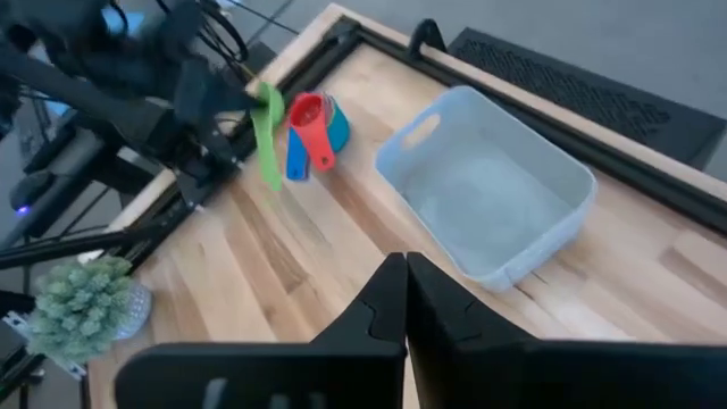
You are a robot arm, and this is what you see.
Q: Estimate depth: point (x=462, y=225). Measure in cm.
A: 42.0 centimetres
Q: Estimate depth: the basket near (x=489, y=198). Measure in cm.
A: 42.0 centimetres
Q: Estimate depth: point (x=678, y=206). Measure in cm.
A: 32.7 centimetres
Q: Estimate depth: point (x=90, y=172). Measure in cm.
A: 87.0 centimetres
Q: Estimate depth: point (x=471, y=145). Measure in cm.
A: 45.9 centimetres
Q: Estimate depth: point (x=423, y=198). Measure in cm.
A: 45.9 centimetres
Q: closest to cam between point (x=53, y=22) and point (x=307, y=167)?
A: point (x=53, y=22)
